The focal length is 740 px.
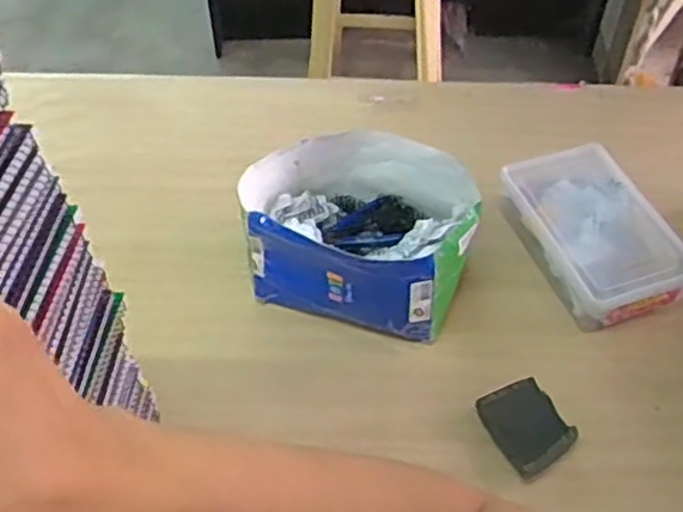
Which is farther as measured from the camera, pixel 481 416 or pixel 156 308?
pixel 156 308

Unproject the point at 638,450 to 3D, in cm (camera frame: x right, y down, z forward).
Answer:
(33.3, 21.8, 81.9)

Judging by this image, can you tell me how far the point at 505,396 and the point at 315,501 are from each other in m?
0.49

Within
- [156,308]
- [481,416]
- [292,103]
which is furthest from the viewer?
[292,103]

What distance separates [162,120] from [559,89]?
25.38 inches

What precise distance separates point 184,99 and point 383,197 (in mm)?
426

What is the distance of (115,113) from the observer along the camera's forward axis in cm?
120.6

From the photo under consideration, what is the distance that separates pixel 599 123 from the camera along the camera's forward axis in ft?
4.06

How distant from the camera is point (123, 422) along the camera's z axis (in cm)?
29.5

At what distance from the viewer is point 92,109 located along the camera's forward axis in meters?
1.21

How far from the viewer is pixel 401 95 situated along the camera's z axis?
122.0cm

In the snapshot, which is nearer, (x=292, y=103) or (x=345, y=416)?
(x=345, y=416)

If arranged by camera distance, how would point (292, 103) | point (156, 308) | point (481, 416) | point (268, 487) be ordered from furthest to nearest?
point (292, 103)
point (156, 308)
point (481, 416)
point (268, 487)

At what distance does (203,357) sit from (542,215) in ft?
1.50

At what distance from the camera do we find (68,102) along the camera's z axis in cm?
120.3

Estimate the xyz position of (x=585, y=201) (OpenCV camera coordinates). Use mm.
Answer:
(334, -74, 1002)

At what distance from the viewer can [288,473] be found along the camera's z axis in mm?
336

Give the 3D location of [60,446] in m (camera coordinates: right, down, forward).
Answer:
(-0.099, 0.067, 0.264)

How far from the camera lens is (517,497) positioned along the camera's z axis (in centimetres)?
77.2

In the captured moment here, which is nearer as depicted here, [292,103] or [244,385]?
[244,385]

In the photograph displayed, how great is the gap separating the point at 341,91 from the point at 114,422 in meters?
0.94

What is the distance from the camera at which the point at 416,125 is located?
4.137ft

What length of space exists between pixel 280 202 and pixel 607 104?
2.107 ft
